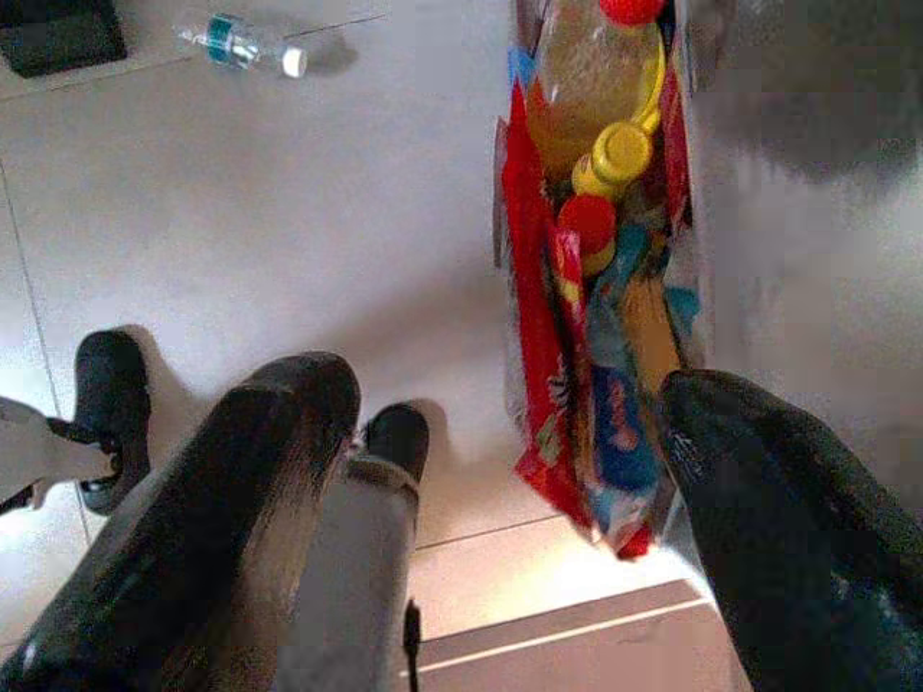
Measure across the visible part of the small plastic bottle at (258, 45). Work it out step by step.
True size ≈ 14.0 cm
Edges: (175, 28), (306, 56)
Apparent size = √((306 - 175)² + (56 - 28)²) = 134 px
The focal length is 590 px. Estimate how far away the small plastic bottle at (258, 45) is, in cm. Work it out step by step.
Depth = focal length · true size / apparent size = 590 · 14.0 / 134 = 61.6 cm
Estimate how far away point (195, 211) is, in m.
0.631
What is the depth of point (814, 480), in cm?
6.6
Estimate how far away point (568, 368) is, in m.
0.336
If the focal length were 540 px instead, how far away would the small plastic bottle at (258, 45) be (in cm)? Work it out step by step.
Depth = focal length · true size / apparent size = 540 · 14.0 / 134 = 56.4 cm
